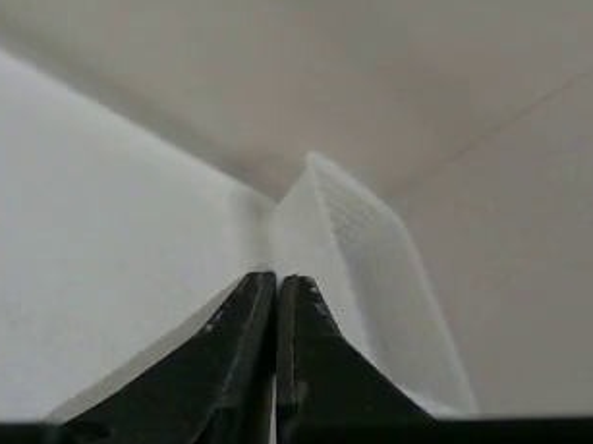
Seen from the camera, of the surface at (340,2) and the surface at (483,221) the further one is the surface at (483,221).
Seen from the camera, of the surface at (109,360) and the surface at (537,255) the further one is the surface at (537,255).
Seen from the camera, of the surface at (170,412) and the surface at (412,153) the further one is the surface at (412,153).
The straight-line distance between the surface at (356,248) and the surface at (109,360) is 56.7 centimeters.
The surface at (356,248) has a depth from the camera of 114.2 centimeters.
